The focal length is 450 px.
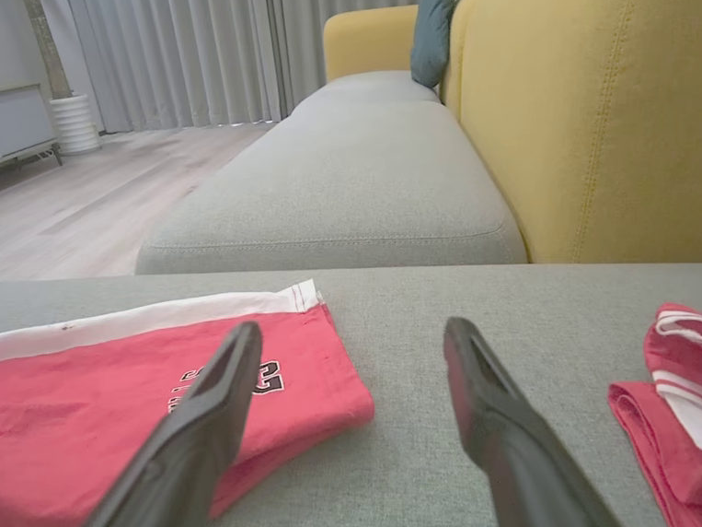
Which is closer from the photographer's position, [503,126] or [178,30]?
[503,126]

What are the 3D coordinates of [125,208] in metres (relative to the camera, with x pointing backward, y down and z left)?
(-1.935, -0.232, 0.959)

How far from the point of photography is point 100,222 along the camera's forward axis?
1803 mm

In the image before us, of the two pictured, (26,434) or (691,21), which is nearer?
(26,434)

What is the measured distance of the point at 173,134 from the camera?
3585 millimetres

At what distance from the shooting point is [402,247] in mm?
589

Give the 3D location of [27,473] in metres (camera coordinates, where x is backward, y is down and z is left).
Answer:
(-0.194, 0.095, 0.147)

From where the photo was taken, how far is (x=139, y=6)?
3501 mm

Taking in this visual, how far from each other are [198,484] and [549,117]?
590 millimetres

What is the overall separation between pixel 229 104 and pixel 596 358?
12.708 ft

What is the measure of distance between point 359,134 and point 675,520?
94.7 cm

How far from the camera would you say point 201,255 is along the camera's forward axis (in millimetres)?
620

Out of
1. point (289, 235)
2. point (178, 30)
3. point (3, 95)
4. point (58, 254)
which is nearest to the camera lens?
point (289, 235)

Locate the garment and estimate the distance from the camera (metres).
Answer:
(33, 409), 0.238 metres

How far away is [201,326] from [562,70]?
1.562 feet

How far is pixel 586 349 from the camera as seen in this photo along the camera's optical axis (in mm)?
280

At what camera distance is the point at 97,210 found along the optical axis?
6.453 ft

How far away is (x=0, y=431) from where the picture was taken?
219 mm
